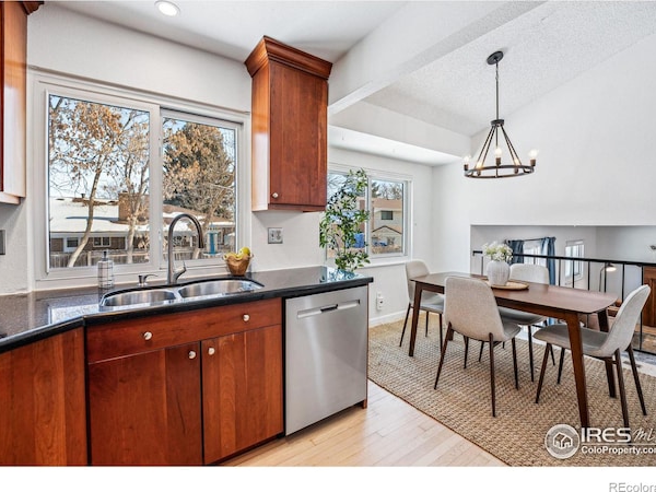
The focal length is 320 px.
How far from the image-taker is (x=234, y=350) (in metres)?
1.61

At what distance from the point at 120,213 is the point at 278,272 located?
1074 mm

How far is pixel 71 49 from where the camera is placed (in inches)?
70.3

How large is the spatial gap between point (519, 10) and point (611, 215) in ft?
9.78

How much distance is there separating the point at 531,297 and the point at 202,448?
2.27 m

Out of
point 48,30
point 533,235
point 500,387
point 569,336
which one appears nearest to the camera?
point 48,30

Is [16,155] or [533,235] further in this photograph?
[533,235]

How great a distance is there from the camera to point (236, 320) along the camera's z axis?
160cm

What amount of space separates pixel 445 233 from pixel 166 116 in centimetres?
381

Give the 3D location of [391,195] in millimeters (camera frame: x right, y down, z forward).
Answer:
(873, -696, 4380)

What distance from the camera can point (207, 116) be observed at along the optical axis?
2.30 meters

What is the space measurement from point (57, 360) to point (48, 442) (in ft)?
0.95

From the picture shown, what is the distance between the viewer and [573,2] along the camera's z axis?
2.53 m

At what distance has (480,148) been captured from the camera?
429cm

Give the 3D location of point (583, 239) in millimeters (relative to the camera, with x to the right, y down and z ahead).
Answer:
(5106, -122, 6398)

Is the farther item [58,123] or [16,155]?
[58,123]

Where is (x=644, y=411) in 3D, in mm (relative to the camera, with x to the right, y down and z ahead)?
(2055, 1075, 2076)

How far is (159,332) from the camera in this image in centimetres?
140

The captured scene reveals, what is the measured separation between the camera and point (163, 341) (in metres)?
1.41

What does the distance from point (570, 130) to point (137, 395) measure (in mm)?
4651

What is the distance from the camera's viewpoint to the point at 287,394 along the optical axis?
1783 mm

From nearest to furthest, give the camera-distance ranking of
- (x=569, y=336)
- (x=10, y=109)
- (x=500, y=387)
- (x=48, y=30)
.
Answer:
(x=10, y=109)
(x=48, y=30)
(x=569, y=336)
(x=500, y=387)
